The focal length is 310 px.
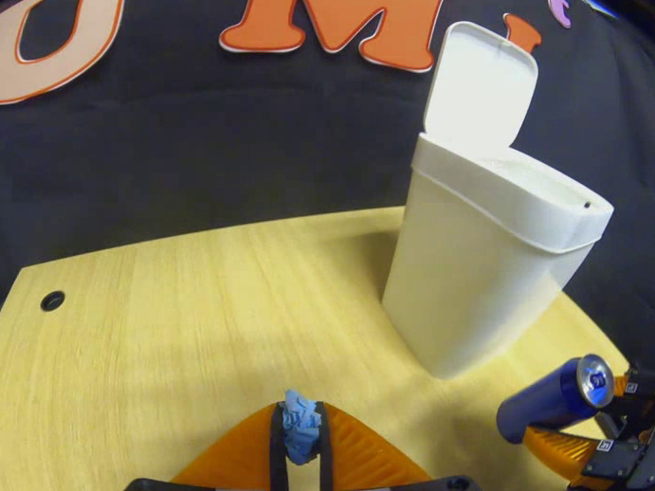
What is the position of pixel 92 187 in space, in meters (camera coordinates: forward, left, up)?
(0.374, 0.371, 0.119)

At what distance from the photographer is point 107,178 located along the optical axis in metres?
0.38

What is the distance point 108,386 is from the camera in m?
0.26

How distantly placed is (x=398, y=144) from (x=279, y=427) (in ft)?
1.90

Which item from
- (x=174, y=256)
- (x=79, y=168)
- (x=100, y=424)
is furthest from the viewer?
(x=174, y=256)

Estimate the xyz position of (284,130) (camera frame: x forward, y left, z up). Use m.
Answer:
(0.469, 0.066, 0.218)

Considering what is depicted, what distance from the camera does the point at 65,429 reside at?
18.5 cm

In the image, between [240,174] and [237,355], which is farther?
[240,174]

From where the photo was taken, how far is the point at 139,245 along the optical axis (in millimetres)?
491

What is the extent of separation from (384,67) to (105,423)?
70.2cm

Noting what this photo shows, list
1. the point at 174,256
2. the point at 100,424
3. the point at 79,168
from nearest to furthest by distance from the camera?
the point at 100,424, the point at 79,168, the point at 174,256

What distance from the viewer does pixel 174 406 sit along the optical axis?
0.831 ft

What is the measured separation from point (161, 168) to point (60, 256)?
0.948 ft

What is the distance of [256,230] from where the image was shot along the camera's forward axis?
56.4cm

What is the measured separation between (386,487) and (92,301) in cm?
50.1

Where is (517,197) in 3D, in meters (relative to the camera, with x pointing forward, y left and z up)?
(0.193, -0.141, 0.043)

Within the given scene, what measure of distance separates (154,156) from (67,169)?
15.0cm

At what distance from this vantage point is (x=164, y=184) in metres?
0.44

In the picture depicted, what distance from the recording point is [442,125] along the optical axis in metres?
0.34

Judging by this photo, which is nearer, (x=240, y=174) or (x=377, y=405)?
(x=377, y=405)

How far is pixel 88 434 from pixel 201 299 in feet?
0.88

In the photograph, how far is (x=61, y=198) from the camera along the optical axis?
35.3 centimetres

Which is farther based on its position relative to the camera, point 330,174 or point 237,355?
point 330,174
